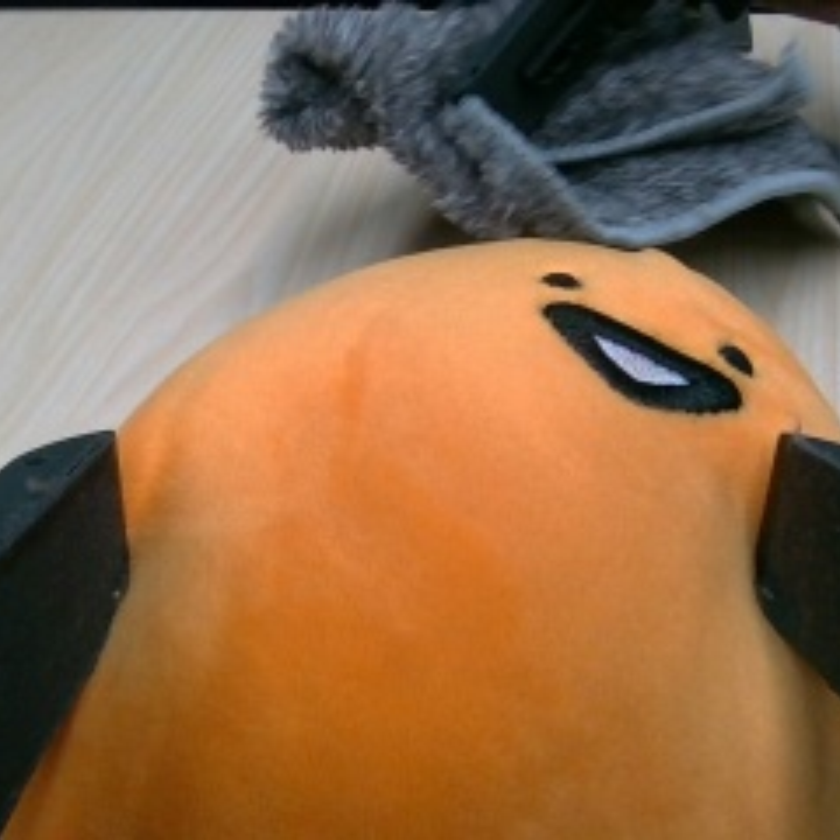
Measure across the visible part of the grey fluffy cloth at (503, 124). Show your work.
Actual size ≈ 16.3 cm
Endpoints: (264, 124), (803, 124)
Apparent size = 803 - 264 = 539 px
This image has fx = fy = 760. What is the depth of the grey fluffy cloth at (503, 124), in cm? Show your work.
Distance = focal length · actual size / apparent size = 760 · 16.3 / 539 = 23.0 cm
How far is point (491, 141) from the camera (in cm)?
19.9
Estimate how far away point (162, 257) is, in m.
0.280
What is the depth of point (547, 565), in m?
0.093
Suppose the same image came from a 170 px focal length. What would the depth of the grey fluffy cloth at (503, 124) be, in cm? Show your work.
Distance = focal length · actual size / apparent size = 170 · 16.3 / 539 = 5.1 cm
